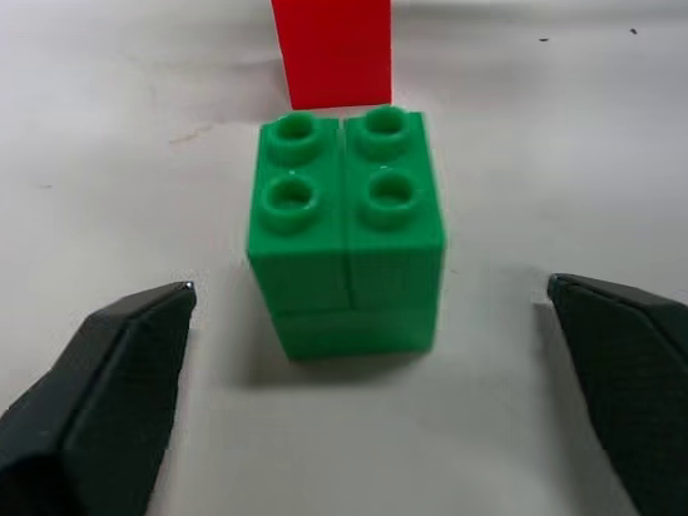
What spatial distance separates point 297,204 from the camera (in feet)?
0.277

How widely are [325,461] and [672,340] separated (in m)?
0.060

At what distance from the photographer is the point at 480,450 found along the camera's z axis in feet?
0.298

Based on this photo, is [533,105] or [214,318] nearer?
[214,318]

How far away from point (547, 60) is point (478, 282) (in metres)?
0.088

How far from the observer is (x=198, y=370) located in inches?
4.04

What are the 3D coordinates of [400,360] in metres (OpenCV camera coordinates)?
(0.011, 0.021, 0.101)

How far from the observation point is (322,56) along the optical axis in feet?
0.453

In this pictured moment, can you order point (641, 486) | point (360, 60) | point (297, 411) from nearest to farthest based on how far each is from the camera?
1. point (641, 486)
2. point (297, 411)
3. point (360, 60)

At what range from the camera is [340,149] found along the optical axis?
0.090 m

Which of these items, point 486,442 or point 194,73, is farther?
point 194,73

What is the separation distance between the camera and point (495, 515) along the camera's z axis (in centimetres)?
8.4

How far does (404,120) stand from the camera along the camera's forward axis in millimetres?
90

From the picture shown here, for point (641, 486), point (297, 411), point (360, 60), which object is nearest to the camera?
point (641, 486)

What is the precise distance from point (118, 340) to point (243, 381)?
0.037m

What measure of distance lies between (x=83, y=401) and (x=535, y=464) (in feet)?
0.248

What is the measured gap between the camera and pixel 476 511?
0.276 ft

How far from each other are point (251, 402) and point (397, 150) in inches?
2.21

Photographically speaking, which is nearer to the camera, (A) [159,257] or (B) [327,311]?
(B) [327,311]

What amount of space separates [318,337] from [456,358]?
30 mm

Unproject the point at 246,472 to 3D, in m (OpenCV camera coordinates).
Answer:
(-0.018, 0.040, 0.090)

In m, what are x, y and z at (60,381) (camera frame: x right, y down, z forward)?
(-0.036, 0.016, 0.061)

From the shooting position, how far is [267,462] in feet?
0.298
